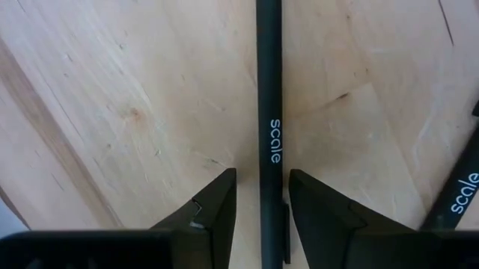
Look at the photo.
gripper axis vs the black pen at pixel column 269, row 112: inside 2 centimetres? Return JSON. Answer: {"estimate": false}
